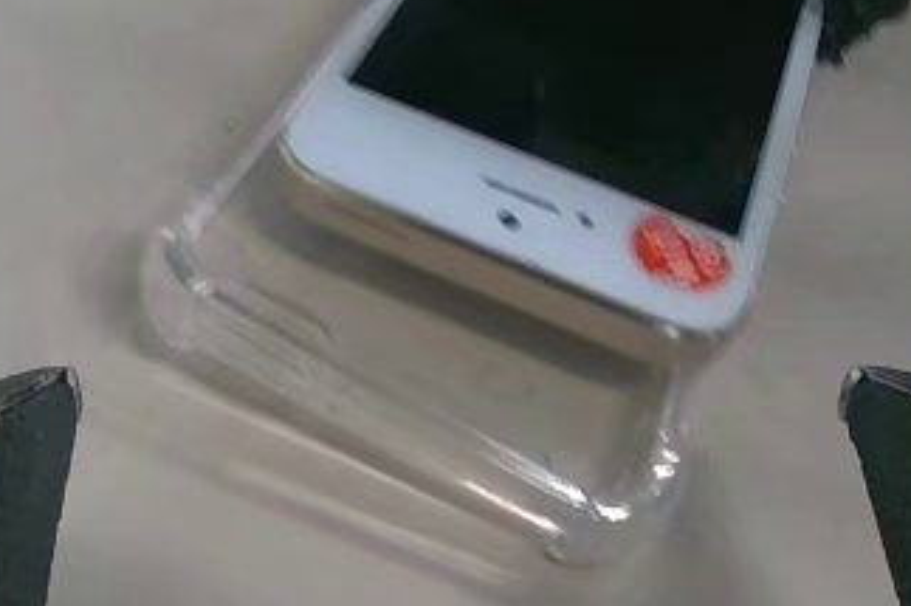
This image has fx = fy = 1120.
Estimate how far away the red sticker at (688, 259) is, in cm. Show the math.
Actual size ≈ 1.2 cm
Endpoints: (633, 235), (728, 277)
Size in the image = √((728 − 633)² + (277 − 235)²) = 104 px
Distance from the camera = focal length × actual size ÷ size in the image = 1120 × 1.2 ÷ 104 = 12.9 cm
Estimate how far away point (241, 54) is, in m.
0.15
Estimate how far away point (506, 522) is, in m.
0.12
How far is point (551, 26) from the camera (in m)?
0.15
